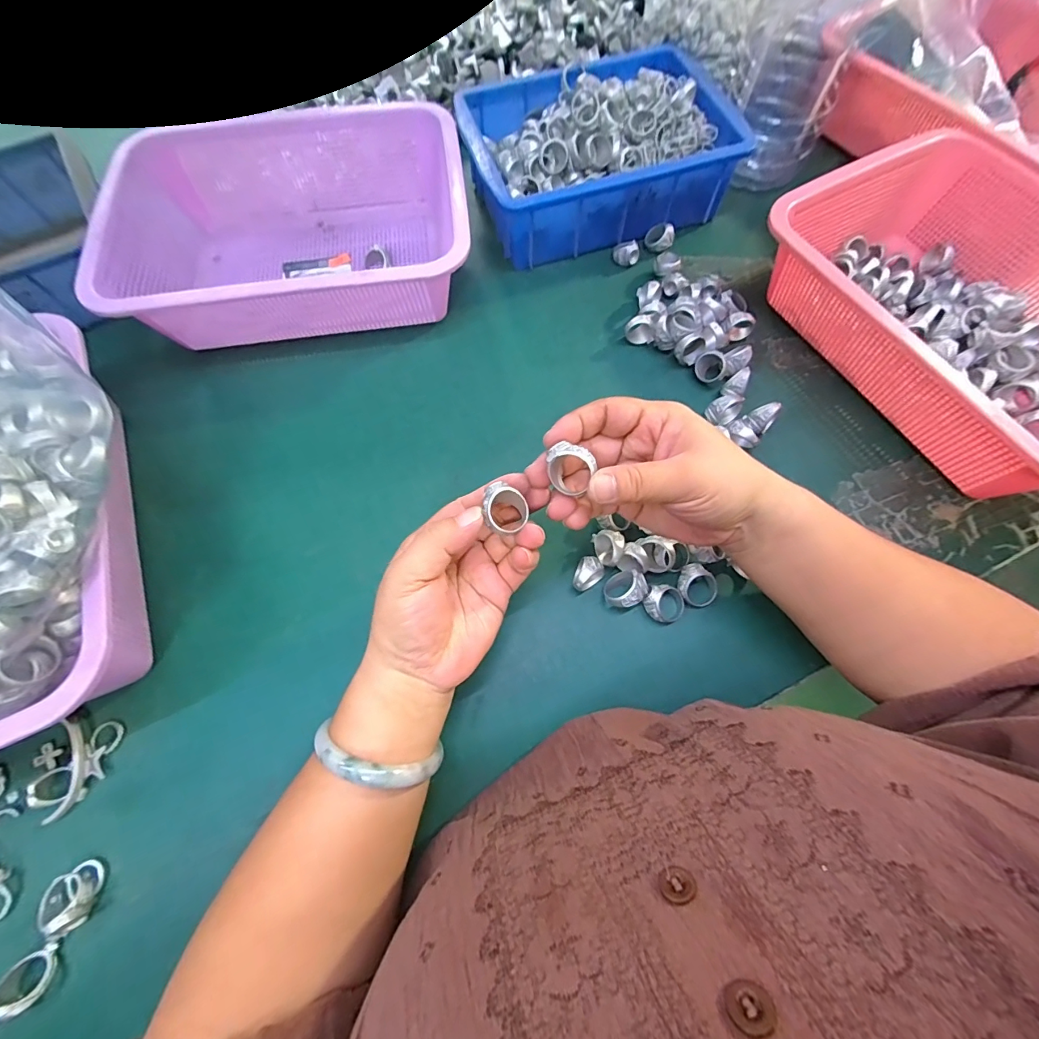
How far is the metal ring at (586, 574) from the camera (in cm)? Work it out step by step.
Opposite edges: (586, 555), (586, 591)
True size: about 2.6 cm
Size in pixels = 591 - 555 = 36 px
Focal length: about 440 px
Distance = focal length * true size / size in pixels = 440 * 2.6 / 36 = 31.8 cm
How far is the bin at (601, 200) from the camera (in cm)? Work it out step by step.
Opposite edges: (474, 184), (744, 117)
True size: about 28.2 cm
Size in pixels = sqrt((744 - 474)^2 + (184 - 117)^2) = 278 px
Distance = focal length * true size / size in pixels = 440 * 28.2 / 278 = 44.6 cm
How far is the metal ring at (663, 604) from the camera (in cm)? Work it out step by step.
Opposite edges: (642, 603), (684, 603)
True size: about 3.0 cm
Size in pixels = 684 - 642 = 42 px
Distance = focal length * true size / size in pixels = 440 * 3.0 / 42 = 31.4 cm
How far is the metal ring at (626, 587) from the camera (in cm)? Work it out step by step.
Opposite edges: (602, 589), (649, 589)
True size: about 3.3 cm
Size in pixels = 649 - 602 = 47 px
Distance = focal length * true size / size in pixels = 440 * 3.3 / 47 = 30.9 cm
